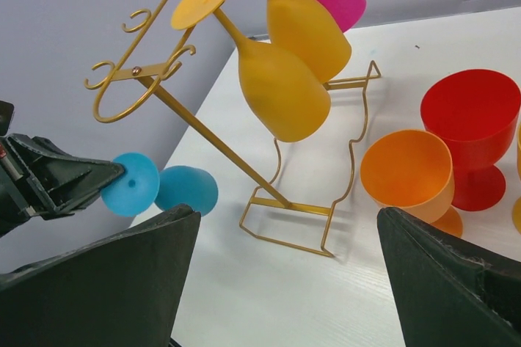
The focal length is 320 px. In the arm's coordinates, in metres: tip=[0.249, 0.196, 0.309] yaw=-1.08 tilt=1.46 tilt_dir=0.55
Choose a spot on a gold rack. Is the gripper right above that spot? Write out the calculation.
Gold rack: at (149, 75)
Where the gripper would land: (417, 313)
Error right in the image ≈ -0.123 m
Error up in the image ≈ 0.148 m
Image right, in the arm's axes = (cos(yaw), sin(yaw)) = (cos(-1.08), sin(-1.08)) = (0.471, -0.882)
Image up, in the arm's axes = (-sin(yaw), cos(yaw)) = (0.882, 0.471)
Move = error right × image right + error up × image up = -0.123 × (0.471, -0.882) + 0.148 × (0.882, 0.471) = (0.073, 0.178) m
New position = tip + move = (0.249, 0.196) + (0.073, 0.178) = (0.322, 0.374) m
Distance to move = √(0.073² + 0.178²) = 0.192 m
Lined up (within 0.02 m)? 0.192 ≥ 0.02, so no
